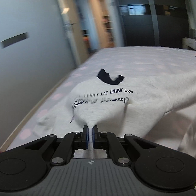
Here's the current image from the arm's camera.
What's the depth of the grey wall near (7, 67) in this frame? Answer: approximately 38.2 inches
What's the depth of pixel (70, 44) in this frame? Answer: approximately 76.1 inches
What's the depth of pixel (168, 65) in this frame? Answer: approximately 29.5 inches
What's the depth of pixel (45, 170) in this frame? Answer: approximately 1.8 inches
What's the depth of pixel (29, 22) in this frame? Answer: approximately 42.5 inches
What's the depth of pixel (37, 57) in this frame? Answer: approximately 53.5 inches
